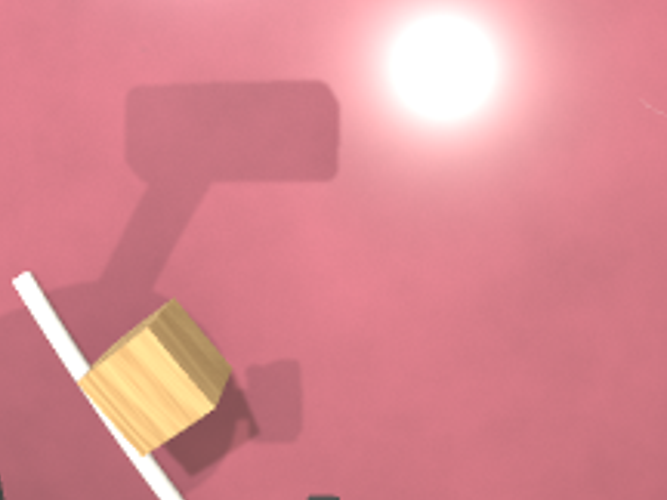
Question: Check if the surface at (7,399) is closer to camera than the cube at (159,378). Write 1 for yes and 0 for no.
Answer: 0

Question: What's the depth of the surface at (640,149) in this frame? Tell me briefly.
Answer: Approximately 7.6 inches.

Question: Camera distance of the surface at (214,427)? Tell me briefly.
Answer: It's roughly 8.5 inches from the lens.

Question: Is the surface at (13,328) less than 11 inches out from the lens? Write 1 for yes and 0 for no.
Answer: 1

